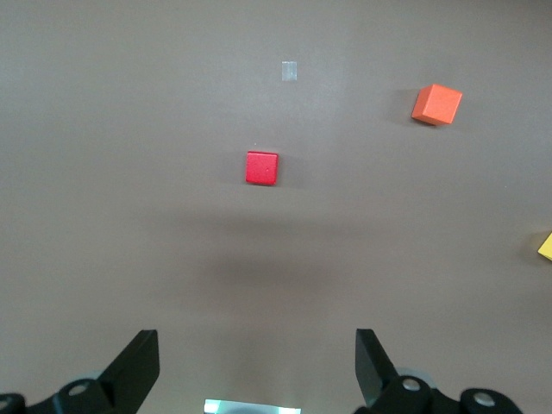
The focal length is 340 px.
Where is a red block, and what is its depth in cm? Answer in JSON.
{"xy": [261, 164], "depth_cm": 53.6}
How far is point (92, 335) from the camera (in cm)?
64.7
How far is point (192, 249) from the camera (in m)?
0.607
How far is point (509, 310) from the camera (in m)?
0.629
